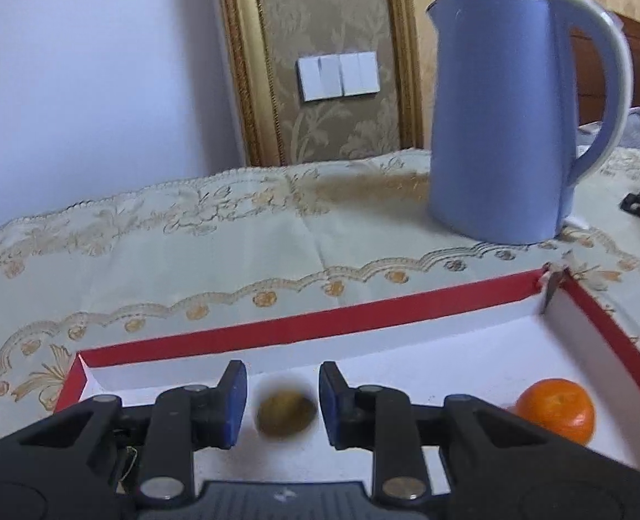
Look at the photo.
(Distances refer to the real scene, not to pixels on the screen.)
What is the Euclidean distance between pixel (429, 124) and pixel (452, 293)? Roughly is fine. 789 mm.
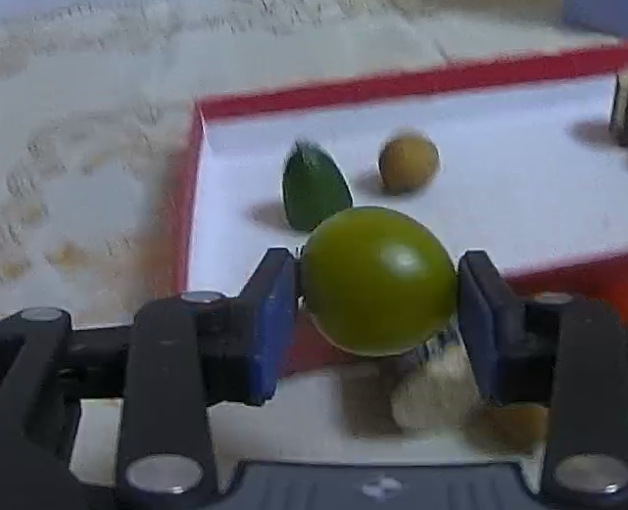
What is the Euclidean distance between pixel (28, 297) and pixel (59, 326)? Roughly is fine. 229 mm.
